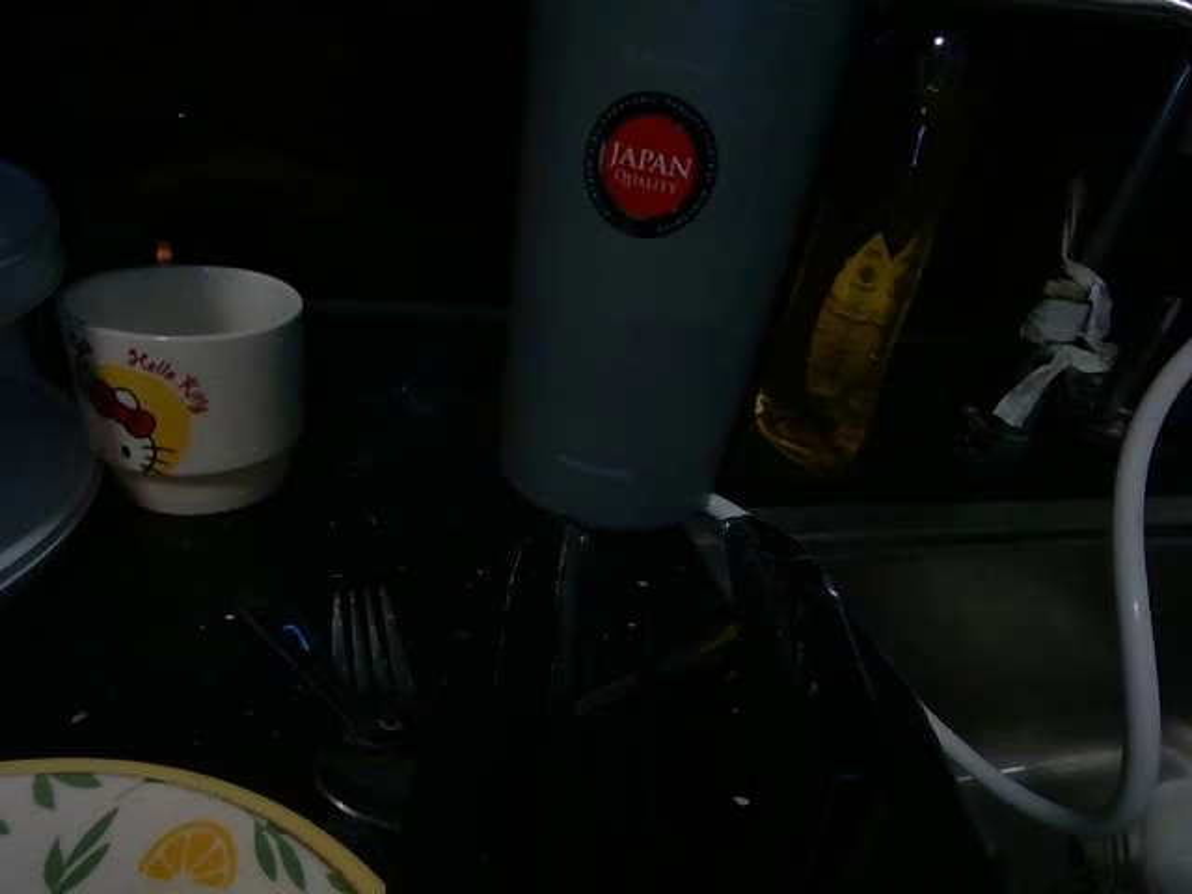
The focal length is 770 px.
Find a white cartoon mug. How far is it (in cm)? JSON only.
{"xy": [183, 384], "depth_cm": 26.3}
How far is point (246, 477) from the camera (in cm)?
29.3
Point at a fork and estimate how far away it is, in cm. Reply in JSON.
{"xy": [369, 641], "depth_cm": 24.9}
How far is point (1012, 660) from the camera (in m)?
0.426
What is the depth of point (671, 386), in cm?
30.4
